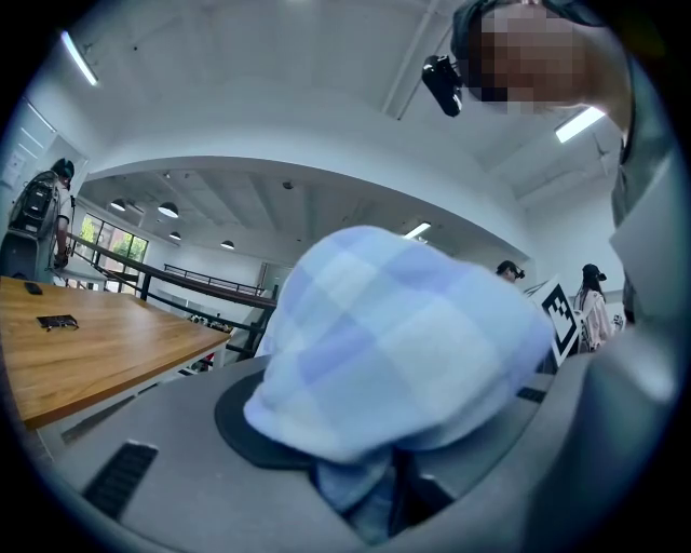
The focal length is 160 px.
Give me the direct distance from the spot at x=303, y=171 to the spot at x=338, y=137. Use feet. Format: JSON
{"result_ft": 1.8}
the depth at the spot at x=306, y=200 in feet? Format: JSON
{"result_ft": 13.8}
Taking 40 ft as the threshold, is the spot at x=259, y=255 beyond it from the camera? Format: JSON
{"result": false}
Estimate how far from the lens the spot at x=303, y=171 is. Use feet. Format: JSON
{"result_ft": 4.2}
